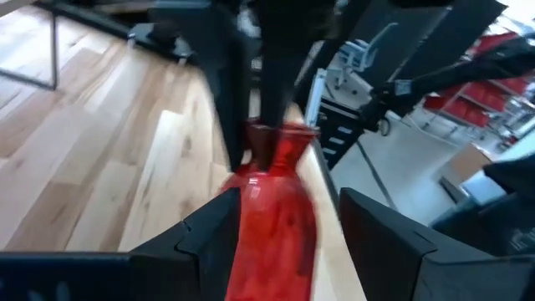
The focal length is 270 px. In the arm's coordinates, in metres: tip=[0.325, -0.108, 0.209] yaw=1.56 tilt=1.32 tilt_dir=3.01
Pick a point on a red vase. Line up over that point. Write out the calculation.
Red vase: at (276, 249)
Going straight down, the gripper lands at: (269, 234)
Offset right in the picture ≈ 0.006 m
Offset up in the picture ≈ -0.002 m
Picture right, in the arm's axes = (cos(yaw), sin(yaw)) = (cos(1.56), sin(1.56)) = (0.011, 1.000)
Picture up, in the arm's axes = (-sin(yaw), cos(yaw)) = (-1.000, 0.011)
Move = offset right × picture right + offset up × picture up = 0.006 × (0.011, 1.000) + (-0.002) × (-1.000, 0.011) = (0.002, 0.006) m
Target = tip + move = (0.325, -0.108) + (0.002, 0.006) = (0.327, -0.102) m
Distance to move = √(0.002² + 0.006²) = 0.006 m
Already lined up (within 0.02 m)? 0.006 < 0.02, so yes
